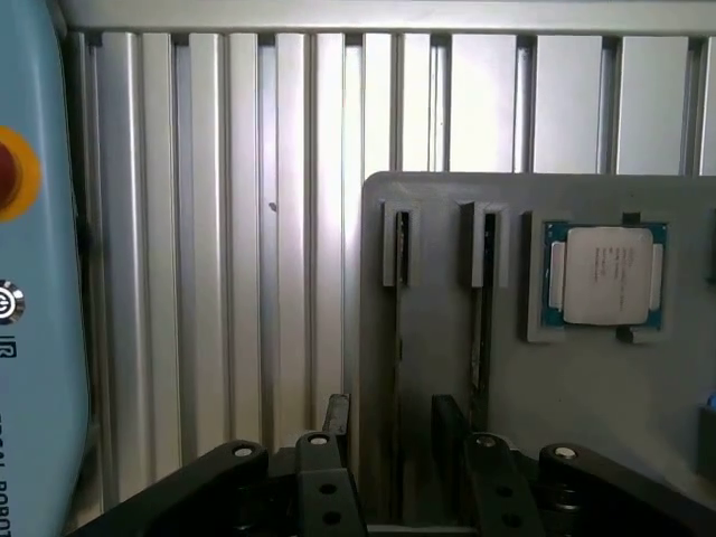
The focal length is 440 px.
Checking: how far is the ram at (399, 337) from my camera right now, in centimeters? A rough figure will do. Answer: 20 centimeters
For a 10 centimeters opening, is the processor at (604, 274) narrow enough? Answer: Yes
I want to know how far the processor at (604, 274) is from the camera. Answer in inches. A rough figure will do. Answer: 7 inches
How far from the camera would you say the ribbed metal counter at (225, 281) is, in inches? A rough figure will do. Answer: 8 inches
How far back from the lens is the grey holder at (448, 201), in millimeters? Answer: 201 millimeters
